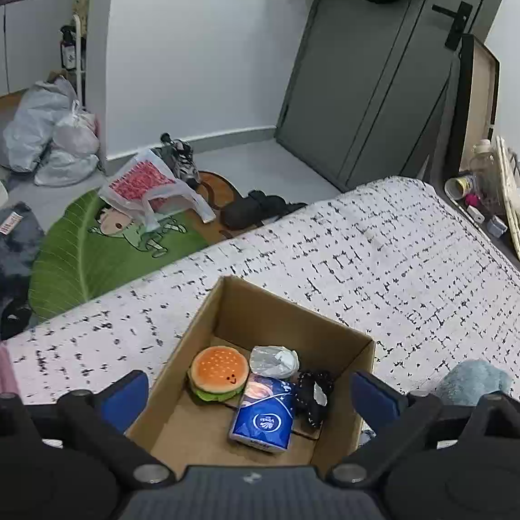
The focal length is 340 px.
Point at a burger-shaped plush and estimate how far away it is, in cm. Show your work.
Position in the image: (220, 371)
Edge pixels: (188, 373), (248, 373)
Size in the image = 248 − 188 = 60 px
True size ≈ 5.5 cm
Depth = focal length × true size ÷ size in the image = 340 × 5.5 ÷ 60 = 31.2 cm
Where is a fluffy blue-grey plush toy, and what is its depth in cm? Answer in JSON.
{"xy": [468, 381], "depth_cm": 30.7}
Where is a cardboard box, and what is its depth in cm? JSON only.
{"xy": [184, 430], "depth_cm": 29.3}
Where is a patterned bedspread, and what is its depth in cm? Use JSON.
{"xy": [382, 258], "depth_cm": 49.9}
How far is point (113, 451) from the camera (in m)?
0.07
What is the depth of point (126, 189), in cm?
104.1
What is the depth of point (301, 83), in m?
1.39
